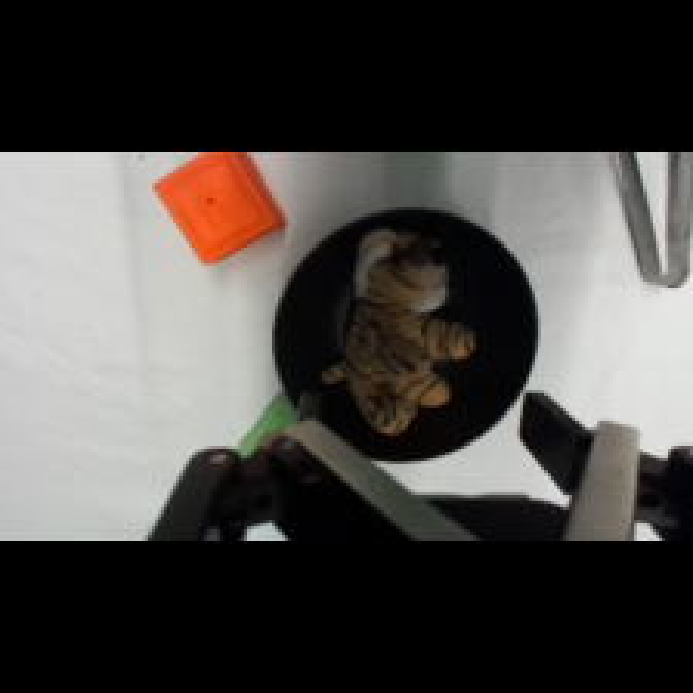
> Next, the distance between pixel (239,329) and pixel (47,332). In millimetres, please.
157 millimeters
> Find the distance between pixel (626,363) and the camera. In millimetres, please.
325 millimeters
> Estimate the camera's range to pixel (239,329). In millimetres, please.
309 millimeters
> Check whether the distance from the camera to pixel (174,419) is below 200 millimeters. Reply YES or NO.
NO
> depth of pixel (236,400)
In millimetres, please.
329 millimeters
